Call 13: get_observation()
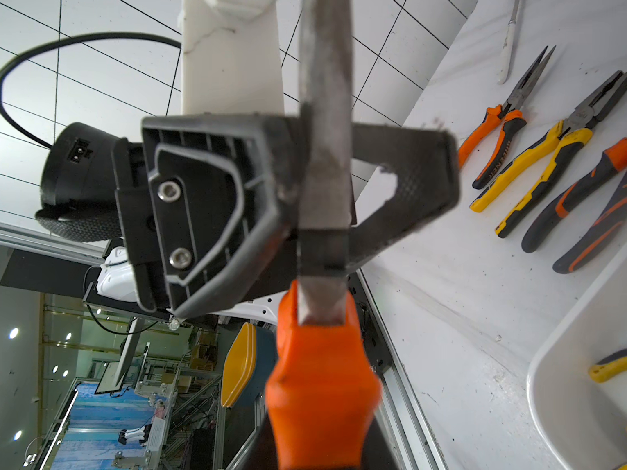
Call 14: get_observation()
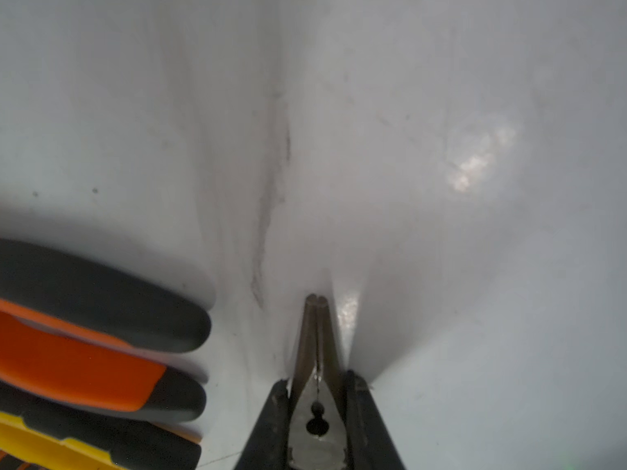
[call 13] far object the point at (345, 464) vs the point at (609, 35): The point at (609, 35).
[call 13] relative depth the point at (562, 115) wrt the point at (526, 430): 5.3 centimeters.
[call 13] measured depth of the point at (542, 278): 28.0 centimeters.
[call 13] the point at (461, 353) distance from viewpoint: 33.4 centimeters.
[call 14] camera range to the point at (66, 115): 6.3 centimeters.
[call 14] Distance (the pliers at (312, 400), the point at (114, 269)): 6.8 centimeters.
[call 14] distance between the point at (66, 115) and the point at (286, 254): 5.8 centimeters.
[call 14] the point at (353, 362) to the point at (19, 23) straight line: 11.2 centimeters.
